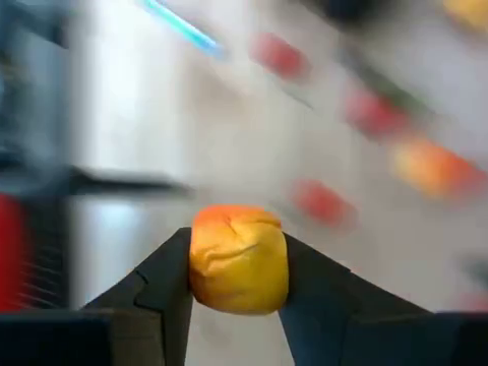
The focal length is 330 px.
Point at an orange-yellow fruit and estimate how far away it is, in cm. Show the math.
Location: (237, 257)
Endpoints: (238, 205), (238, 314)
Size in the image = 314 - 205 = 109 px
Real size: about 2.9 cm
Depth = focal length * real size / size in the image = 330 * 2.9 / 109 = 8.8 cm
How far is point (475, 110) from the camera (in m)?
0.190
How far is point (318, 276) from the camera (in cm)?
7.3
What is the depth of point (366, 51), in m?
0.229
